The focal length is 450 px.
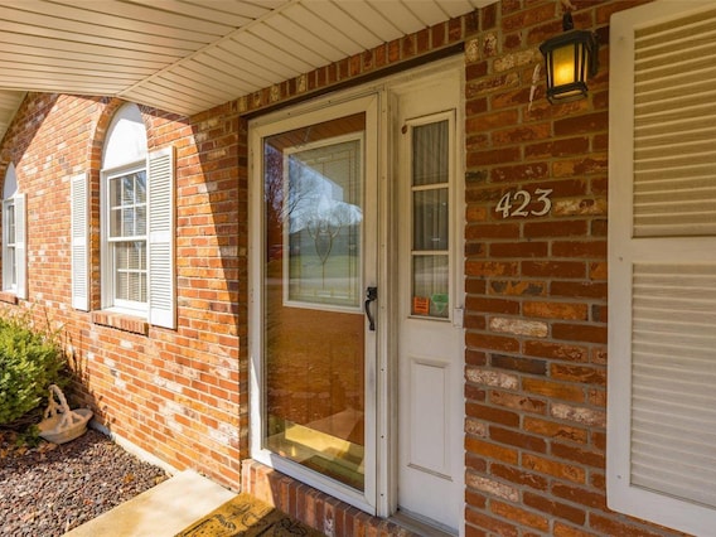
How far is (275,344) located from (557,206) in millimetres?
1969

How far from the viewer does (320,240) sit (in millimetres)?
2753

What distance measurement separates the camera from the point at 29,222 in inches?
218

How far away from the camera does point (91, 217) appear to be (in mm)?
4459

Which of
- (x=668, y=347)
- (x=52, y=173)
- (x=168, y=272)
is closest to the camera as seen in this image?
(x=668, y=347)

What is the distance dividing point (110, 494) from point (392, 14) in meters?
3.72

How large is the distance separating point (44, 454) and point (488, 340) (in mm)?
4224

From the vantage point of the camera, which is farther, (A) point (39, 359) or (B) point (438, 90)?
(A) point (39, 359)

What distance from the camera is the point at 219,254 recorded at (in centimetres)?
309

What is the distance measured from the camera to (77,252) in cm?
458

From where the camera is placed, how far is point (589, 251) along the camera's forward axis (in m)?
1.71

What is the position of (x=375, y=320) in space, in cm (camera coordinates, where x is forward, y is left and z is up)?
(244, -9, -29)

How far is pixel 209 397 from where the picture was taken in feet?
10.5

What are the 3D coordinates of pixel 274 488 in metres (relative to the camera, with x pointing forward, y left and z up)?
(2.82, 0.54, -1.41)

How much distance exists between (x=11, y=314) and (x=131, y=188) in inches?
133

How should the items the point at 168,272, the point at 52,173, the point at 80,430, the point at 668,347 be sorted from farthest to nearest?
the point at 52,173 > the point at 80,430 > the point at 168,272 > the point at 668,347

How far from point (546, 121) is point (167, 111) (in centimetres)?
276

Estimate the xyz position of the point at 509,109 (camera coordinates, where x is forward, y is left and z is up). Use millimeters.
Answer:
(1895, -635, 669)

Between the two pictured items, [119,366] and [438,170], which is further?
[119,366]

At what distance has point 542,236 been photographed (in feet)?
5.94

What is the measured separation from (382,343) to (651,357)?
3.95ft

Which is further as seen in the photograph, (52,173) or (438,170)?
(52,173)

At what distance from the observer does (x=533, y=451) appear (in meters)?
1.84
